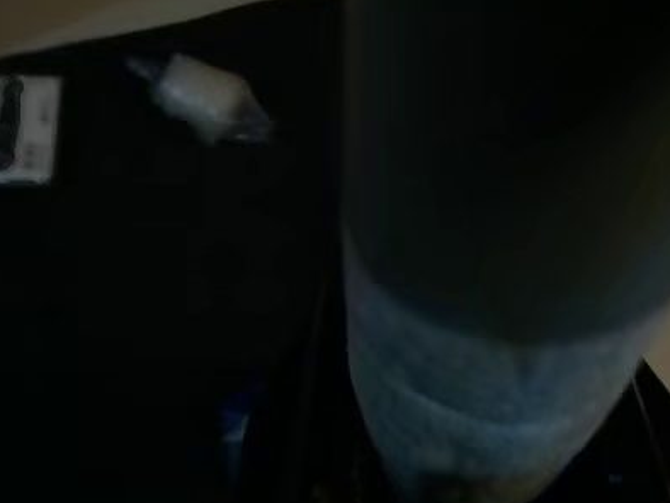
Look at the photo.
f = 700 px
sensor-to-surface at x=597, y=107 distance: 41 millimetres
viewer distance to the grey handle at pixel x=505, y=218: 48 millimetres
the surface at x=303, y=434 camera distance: 69 millimetres
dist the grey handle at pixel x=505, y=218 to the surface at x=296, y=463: 33 millimetres
